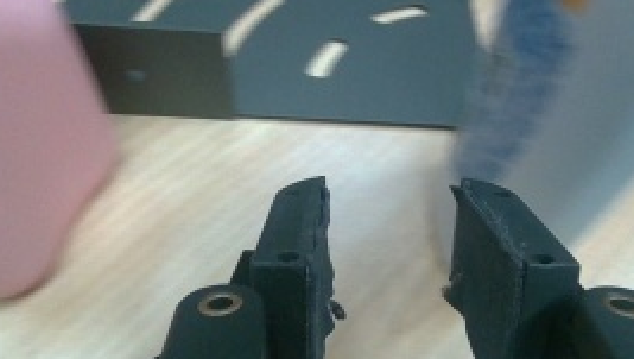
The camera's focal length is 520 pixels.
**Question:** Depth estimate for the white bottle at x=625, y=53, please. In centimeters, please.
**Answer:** 8.4 cm.

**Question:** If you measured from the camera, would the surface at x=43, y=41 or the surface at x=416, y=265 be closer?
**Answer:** The surface at x=43, y=41.

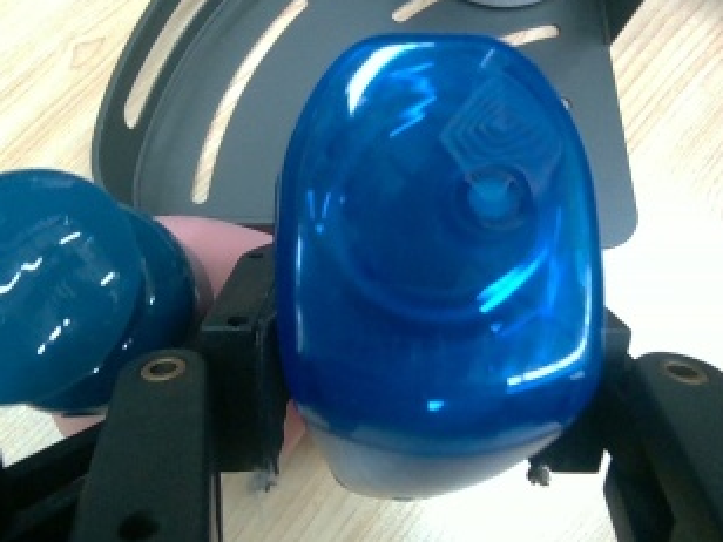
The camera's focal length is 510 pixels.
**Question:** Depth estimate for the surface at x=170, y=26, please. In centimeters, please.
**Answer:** 22.8 cm.

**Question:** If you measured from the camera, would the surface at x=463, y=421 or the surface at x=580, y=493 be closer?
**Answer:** The surface at x=463, y=421.

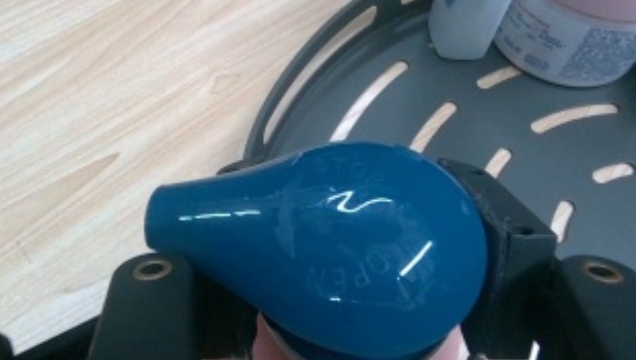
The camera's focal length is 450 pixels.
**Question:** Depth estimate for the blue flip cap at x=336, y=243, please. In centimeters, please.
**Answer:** 7.2 cm.

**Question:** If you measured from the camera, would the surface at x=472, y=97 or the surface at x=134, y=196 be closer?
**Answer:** The surface at x=134, y=196.

